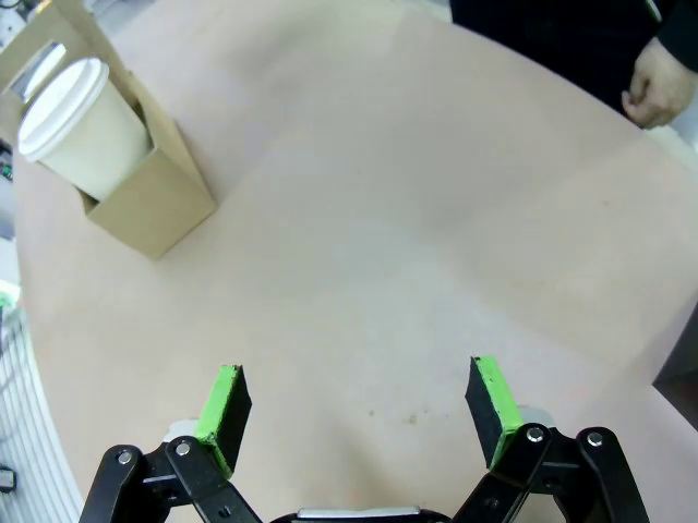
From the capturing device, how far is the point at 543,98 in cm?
30.0

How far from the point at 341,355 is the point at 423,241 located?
9.9cm

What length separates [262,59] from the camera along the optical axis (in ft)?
1.390

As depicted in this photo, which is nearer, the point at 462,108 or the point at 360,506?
the point at 360,506

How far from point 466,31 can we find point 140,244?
1.280ft

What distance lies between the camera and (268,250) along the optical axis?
0.312 meters

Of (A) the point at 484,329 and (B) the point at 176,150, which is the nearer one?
(A) the point at 484,329

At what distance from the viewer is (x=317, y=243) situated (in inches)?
11.90

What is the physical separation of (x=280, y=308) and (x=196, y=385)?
91 mm

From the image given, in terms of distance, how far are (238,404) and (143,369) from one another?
0.233 meters

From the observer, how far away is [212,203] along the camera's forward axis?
33.5 centimetres

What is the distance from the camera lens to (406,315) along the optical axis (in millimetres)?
263

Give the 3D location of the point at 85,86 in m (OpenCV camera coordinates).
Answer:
(-0.180, -0.126, 0.209)

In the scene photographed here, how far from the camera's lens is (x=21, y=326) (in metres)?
0.579

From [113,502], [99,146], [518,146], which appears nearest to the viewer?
[113,502]

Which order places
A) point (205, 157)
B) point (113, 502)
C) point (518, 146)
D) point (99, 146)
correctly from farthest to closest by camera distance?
point (205, 157), point (518, 146), point (99, 146), point (113, 502)

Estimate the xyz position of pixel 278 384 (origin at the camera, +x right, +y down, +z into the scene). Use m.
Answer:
(-0.049, 0.079, 0.268)

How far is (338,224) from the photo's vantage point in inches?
11.96

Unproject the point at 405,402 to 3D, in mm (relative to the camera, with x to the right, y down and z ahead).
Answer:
(36, 84, 241)

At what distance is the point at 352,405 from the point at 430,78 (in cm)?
29.4

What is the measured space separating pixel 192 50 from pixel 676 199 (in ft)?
2.003

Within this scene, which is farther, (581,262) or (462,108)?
(462,108)

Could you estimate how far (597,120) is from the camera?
278mm
